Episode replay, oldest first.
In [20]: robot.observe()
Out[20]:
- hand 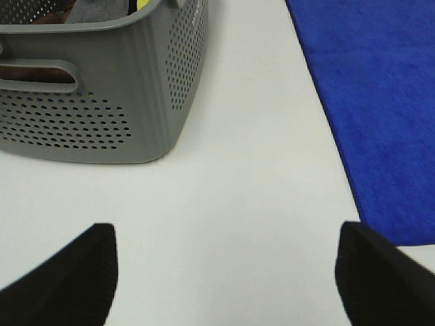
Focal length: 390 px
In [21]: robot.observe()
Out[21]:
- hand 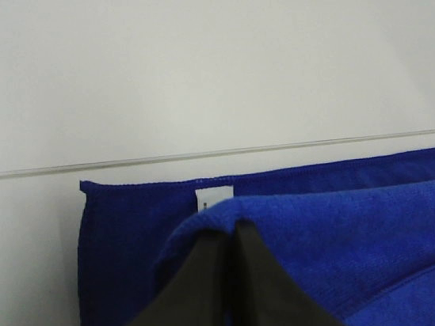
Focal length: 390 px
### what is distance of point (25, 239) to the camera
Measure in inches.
Around 7.4in.

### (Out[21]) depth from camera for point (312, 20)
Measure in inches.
Around 13.0in.

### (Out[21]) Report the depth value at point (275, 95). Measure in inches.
Around 11.0in.

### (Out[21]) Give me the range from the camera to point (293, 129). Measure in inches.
Around 10.6in.

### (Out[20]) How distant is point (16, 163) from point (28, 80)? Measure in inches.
Around 5.5in.

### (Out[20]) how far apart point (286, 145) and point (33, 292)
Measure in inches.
Around 16.1in.

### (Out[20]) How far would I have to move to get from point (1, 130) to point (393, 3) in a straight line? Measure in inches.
Around 24.2in.

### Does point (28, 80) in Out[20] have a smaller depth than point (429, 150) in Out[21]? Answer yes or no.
No.

